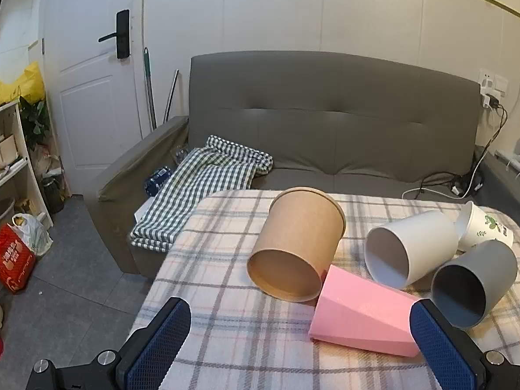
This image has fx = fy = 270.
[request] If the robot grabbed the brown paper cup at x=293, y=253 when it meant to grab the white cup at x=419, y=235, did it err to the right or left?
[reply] left
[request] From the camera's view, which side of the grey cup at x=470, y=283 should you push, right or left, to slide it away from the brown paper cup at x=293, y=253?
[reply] left
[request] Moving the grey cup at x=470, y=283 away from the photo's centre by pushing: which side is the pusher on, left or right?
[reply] left
